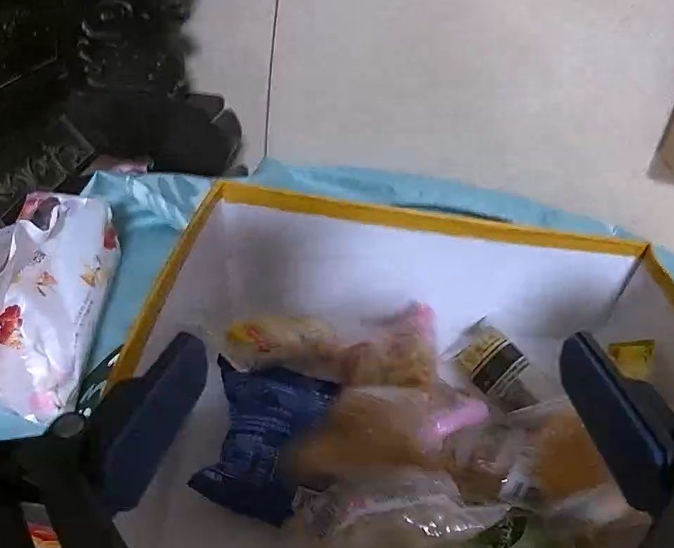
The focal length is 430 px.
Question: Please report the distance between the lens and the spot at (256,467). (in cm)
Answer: 21.8 cm

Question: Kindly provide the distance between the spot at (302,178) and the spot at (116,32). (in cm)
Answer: 26.2 cm

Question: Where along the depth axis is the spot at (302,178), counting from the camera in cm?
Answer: 48.2 cm

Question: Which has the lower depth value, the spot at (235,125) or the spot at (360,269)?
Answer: The spot at (360,269)

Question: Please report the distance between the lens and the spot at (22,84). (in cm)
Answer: 29.7 cm

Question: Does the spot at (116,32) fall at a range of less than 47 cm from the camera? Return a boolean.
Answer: True

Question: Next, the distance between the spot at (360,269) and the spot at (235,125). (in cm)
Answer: 21.2 cm

